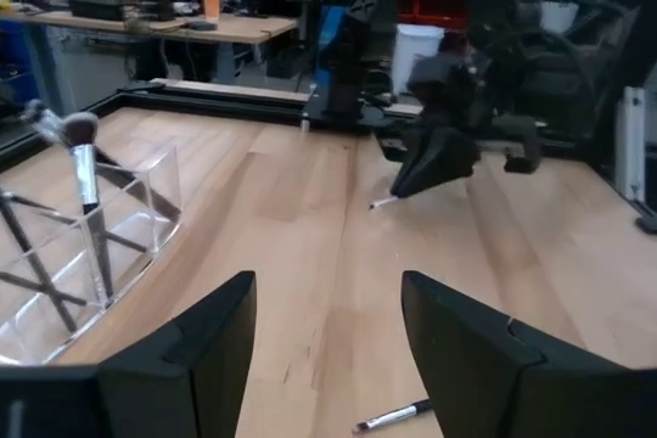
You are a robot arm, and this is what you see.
Tell me if the gripper is on the right or left side of the makeup brush @ (79, 123) as shown in the photo. right
Quick one: is the silver ferrule @ (82, 151) right or left of the gripper in the frame? left
Which vertical direction in the frame moves the gripper away from the makeup brush @ (79, 123)? down
